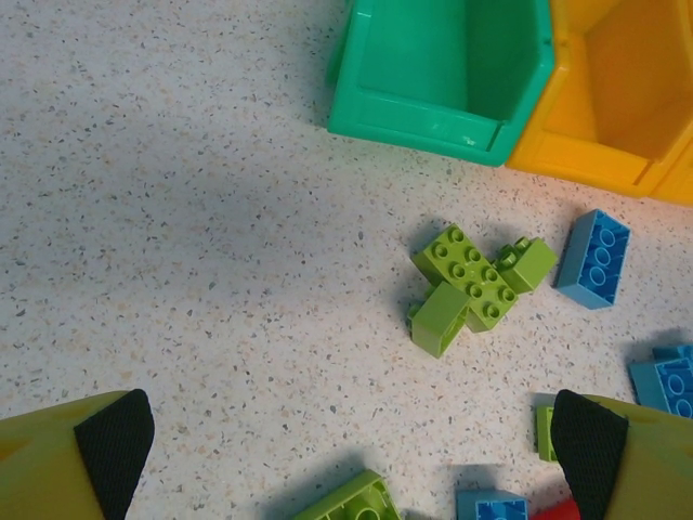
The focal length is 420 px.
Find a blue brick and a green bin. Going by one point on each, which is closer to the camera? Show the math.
Blue brick: pixel (593, 257), depth ~ 28.7 cm
Green bin: pixel (434, 65), depth ~ 31.8 cm
Depths: 28.7 < 31.8
Closer: blue brick
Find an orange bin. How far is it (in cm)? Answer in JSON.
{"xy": [606, 98], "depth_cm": 34.7}
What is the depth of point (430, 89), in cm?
31.1
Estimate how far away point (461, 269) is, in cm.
25.7
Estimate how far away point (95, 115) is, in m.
0.242
